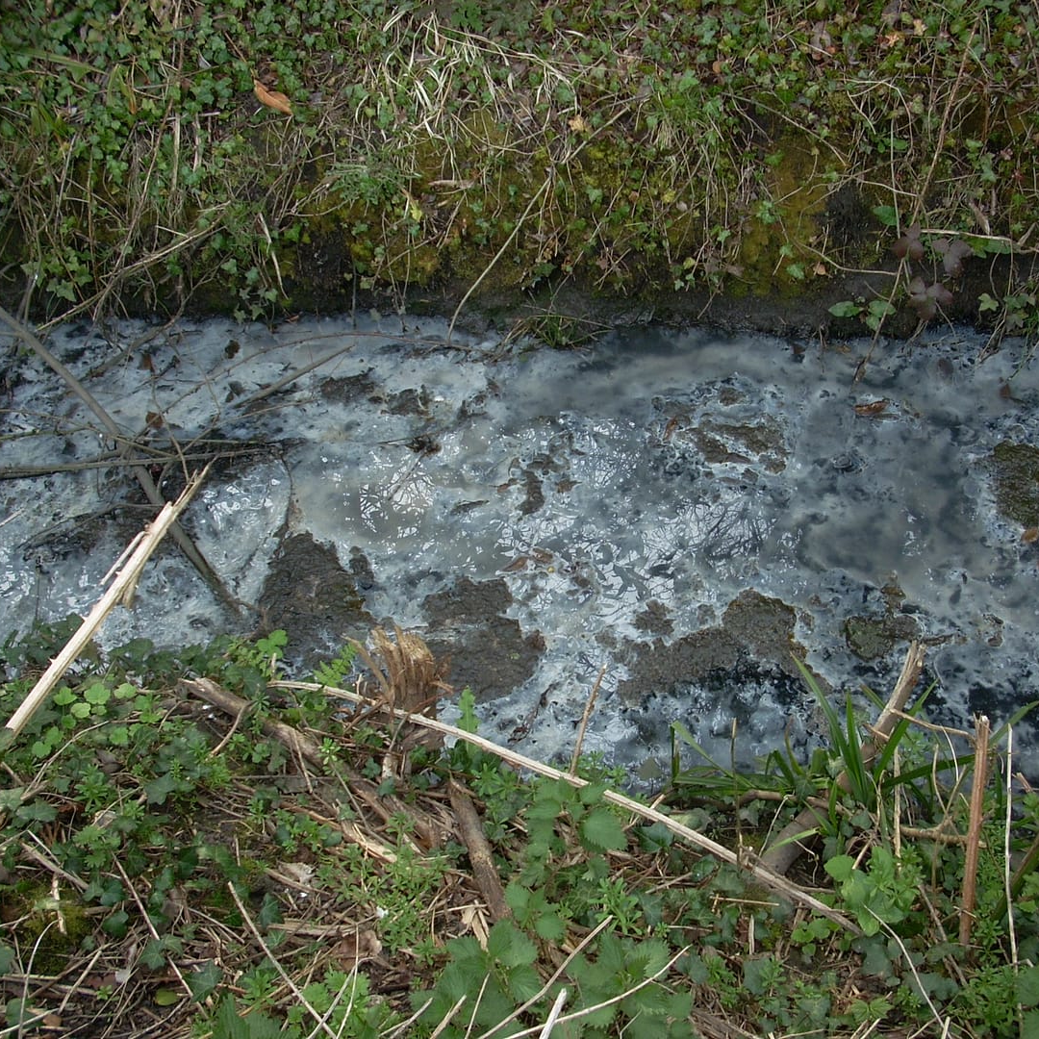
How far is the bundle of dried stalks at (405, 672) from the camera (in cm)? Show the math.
Edges: (378, 628), (434, 716)
Physical size ≈ 25.2 cm
Size in the image = √((434 − 378)² + (716 − 628)²) = 104 px
Focal length ≈ 990 px
Distance from the camera = focal length × physical size ÷ size in the image = 990 × 25.2 ÷ 104 = 239.9 cm
